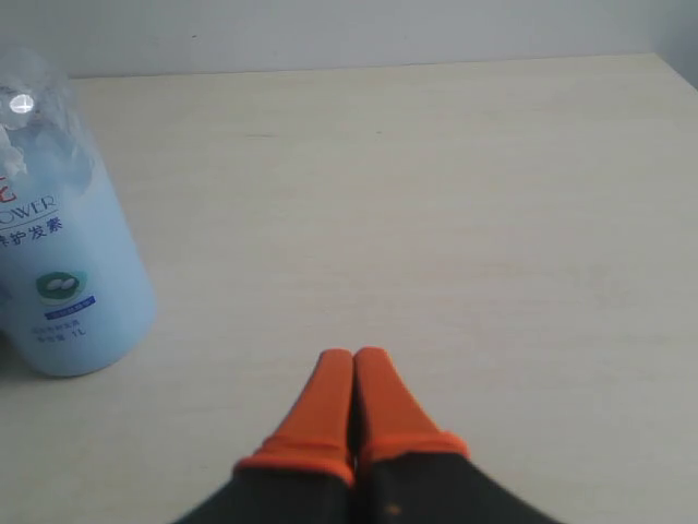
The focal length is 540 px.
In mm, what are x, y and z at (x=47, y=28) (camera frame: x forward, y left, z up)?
(582, 322, 228)

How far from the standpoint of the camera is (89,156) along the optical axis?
0.943ft

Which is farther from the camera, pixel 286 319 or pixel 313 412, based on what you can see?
pixel 286 319

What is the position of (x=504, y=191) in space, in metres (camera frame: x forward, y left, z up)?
(0.467, -0.136, 0.043)

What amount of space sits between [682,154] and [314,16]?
1.289ft

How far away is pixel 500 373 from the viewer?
13.18 inches

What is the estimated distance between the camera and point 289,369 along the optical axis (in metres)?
0.34

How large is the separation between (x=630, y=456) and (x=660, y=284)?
144mm

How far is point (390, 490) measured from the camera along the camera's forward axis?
0.221 ft

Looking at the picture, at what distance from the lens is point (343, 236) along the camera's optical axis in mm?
427

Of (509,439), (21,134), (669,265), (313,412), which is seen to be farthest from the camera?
(669,265)

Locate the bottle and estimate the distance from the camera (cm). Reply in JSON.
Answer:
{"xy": [65, 274], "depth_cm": 28.3}

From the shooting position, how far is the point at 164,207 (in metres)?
0.45

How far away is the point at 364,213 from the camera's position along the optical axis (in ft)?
1.47

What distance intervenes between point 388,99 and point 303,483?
1.805ft

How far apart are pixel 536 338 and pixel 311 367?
0.15 m

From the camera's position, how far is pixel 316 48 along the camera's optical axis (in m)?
0.61

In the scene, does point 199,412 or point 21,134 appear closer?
point 21,134
